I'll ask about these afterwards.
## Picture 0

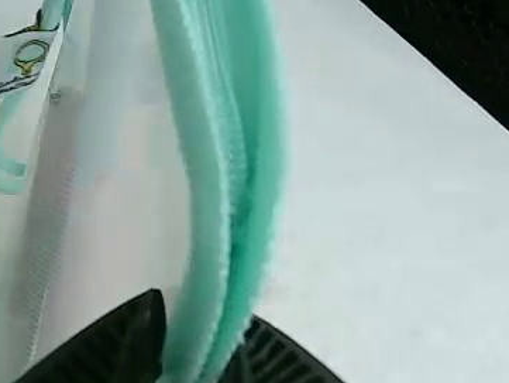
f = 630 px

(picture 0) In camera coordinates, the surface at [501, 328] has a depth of 361 millimeters.
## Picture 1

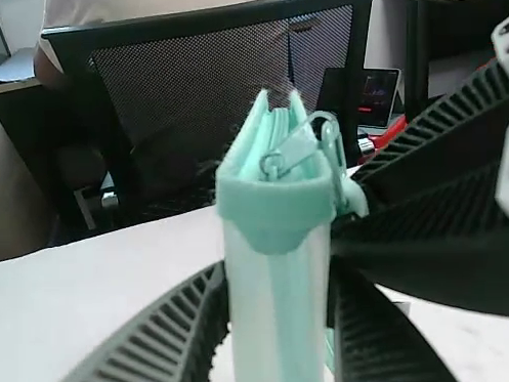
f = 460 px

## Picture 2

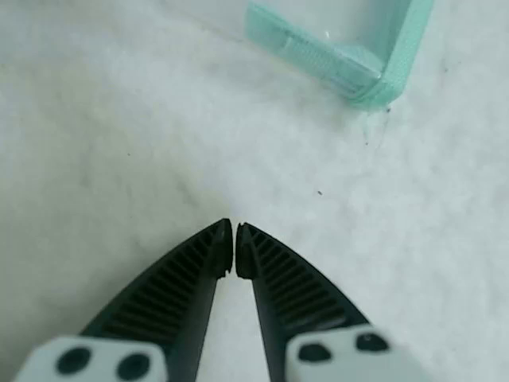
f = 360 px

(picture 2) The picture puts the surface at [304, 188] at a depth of 178 millimeters.
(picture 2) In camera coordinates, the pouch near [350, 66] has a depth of 167 millimeters.
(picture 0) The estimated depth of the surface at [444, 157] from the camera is 404 millimeters.
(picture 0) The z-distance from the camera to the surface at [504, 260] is 384 millimeters.
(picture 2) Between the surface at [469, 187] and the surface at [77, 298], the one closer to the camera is the surface at [77, 298].
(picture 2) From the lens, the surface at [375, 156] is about 188 millimeters away.
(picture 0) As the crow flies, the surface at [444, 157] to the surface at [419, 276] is 86 millimeters.
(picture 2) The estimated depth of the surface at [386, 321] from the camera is 181 millimeters.
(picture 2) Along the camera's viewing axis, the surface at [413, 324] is 184 millimeters out.
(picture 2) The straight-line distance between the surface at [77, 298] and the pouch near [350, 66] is 158 millimeters.
